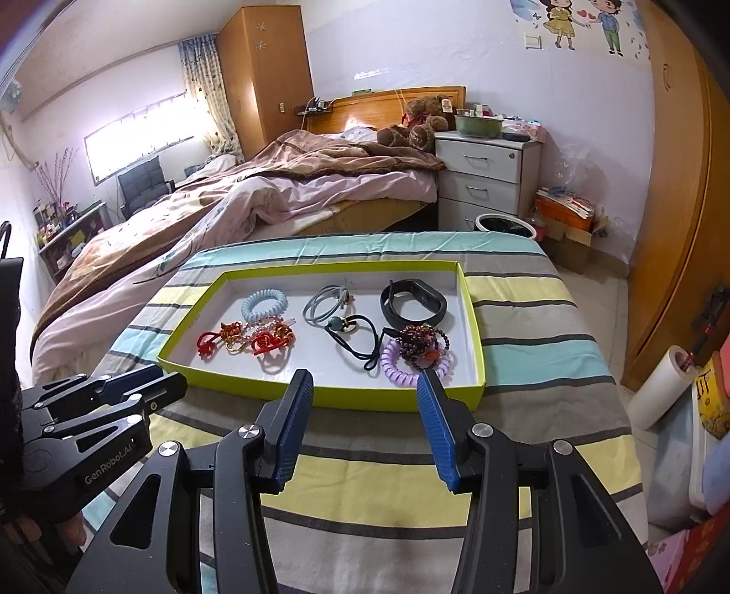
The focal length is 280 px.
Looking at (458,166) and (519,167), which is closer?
(519,167)

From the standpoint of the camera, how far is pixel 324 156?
1.195m

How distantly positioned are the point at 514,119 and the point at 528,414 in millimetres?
1474

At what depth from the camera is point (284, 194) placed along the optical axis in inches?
32.76

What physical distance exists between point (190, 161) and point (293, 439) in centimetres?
306.4

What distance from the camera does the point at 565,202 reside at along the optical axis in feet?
3.235

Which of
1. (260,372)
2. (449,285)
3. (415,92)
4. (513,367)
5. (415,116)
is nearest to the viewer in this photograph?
(513,367)

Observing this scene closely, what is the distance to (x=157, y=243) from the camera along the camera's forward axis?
0.701 metres

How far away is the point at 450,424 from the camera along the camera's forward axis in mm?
80

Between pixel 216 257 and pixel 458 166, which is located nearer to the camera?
pixel 216 257

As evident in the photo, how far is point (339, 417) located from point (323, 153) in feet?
4.315

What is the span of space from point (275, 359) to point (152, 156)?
294.3cm

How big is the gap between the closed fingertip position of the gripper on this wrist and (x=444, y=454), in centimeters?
6.0

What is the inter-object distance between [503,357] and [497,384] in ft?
0.098

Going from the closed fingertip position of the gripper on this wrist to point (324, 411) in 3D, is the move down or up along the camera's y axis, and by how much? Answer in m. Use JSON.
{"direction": "down", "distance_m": 0.042}

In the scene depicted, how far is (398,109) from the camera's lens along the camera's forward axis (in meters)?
1.462

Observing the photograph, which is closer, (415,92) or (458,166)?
(458,166)

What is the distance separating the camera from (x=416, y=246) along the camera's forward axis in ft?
1.207

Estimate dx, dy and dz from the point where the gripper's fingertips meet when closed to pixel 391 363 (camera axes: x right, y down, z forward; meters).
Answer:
(0.022, 0.008, 0.088)

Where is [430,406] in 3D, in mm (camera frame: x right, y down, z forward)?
(25, 36, 95)

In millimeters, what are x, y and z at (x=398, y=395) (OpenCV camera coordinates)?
(23, 56, 172)

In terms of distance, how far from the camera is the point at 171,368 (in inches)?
8.31

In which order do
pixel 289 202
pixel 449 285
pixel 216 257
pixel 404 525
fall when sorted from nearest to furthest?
pixel 404 525, pixel 449 285, pixel 216 257, pixel 289 202

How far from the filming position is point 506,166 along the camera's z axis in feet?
2.926

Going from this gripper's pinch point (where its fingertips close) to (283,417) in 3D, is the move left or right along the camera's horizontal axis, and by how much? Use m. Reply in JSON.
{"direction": "left", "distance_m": 0.027}

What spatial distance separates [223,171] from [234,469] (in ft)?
8.926

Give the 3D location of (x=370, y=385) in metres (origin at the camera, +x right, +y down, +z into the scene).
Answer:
(0.006, 0.061, 0.210)
